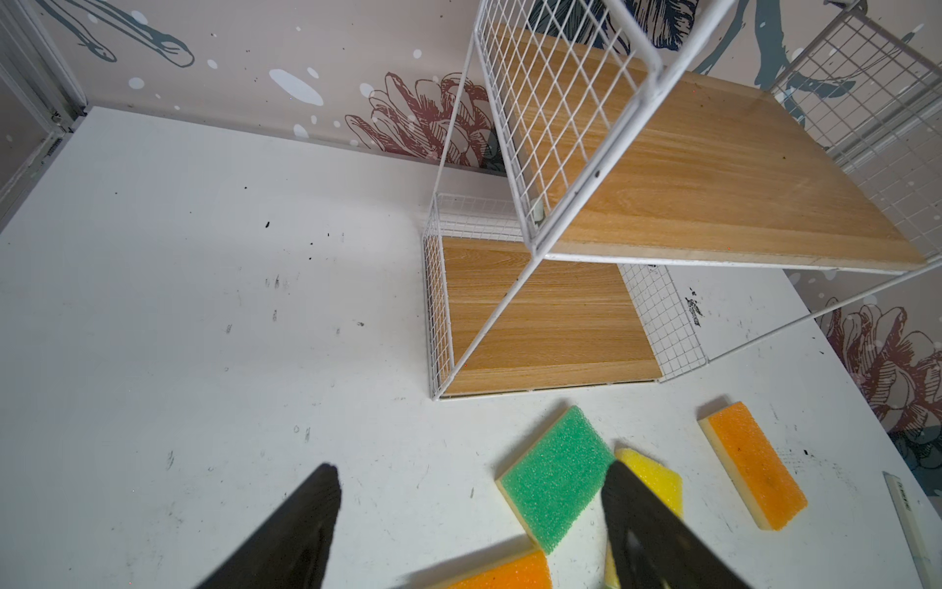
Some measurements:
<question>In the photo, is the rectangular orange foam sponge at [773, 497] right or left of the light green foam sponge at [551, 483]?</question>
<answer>right</answer>
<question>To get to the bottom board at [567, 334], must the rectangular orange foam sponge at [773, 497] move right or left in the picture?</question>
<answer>left</answer>
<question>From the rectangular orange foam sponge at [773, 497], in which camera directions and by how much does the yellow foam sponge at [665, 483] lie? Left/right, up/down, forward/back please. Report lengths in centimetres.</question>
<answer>14.0 centimeters left; 3.1 centimeters up; 2.8 centimeters back</answer>
